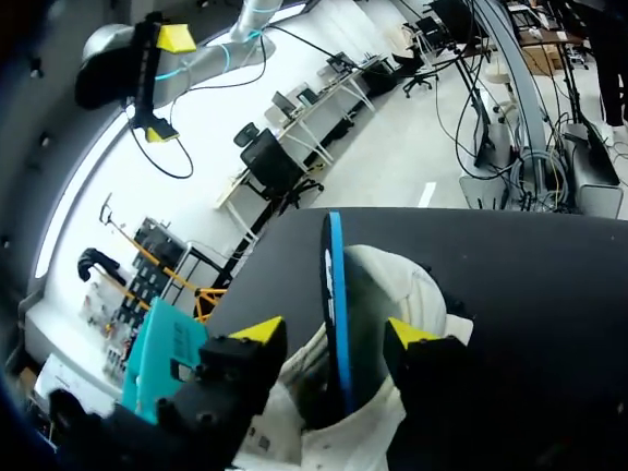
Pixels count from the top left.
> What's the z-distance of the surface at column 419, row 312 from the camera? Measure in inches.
4.8 inches, roughly.
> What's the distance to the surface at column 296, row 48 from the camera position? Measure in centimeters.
331.1 centimeters from the camera.
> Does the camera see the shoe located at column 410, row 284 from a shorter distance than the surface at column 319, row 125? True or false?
True.
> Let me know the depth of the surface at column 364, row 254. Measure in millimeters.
Maybe 153 millimeters.
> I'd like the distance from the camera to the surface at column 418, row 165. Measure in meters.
About 1.693 meters from the camera.
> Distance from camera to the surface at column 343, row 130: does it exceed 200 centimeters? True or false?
True.
